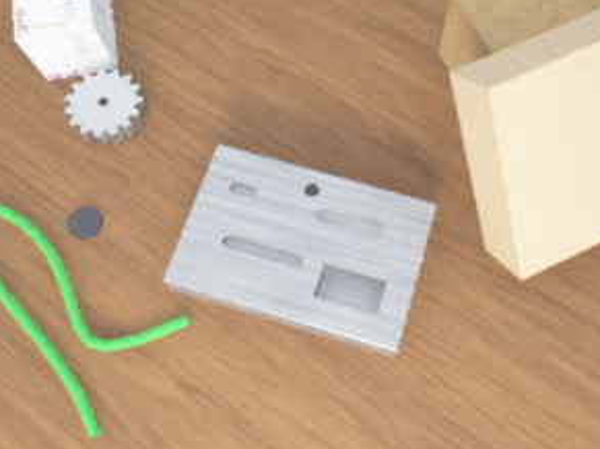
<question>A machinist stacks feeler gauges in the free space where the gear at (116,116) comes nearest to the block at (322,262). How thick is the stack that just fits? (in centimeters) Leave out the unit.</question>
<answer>5.9</answer>
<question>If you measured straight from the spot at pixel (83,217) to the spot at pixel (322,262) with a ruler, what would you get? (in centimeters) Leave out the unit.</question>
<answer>15.4</answer>
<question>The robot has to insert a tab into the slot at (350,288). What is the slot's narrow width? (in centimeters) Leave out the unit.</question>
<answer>2.0</answer>
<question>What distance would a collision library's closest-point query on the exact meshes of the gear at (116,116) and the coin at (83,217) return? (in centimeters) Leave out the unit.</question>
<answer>4.1</answer>
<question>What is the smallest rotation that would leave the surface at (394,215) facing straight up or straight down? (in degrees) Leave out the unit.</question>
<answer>1</answer>
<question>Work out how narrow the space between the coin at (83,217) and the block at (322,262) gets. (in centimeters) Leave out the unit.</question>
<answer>5.7</answer>
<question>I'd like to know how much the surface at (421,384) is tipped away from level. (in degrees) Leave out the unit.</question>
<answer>0</answer>
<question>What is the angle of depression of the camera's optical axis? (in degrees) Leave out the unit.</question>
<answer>70</answer>
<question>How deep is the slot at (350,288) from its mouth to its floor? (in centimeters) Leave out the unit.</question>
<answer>1.4</answer>
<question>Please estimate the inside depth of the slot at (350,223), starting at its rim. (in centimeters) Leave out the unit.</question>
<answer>0.3</answer>
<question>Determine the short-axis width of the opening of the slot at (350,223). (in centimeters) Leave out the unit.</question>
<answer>1.0</answer>
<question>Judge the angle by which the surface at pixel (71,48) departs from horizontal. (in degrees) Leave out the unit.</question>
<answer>90</answer>
